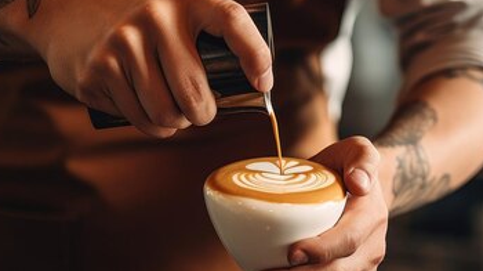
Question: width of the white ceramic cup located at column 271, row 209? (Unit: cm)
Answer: 9.0

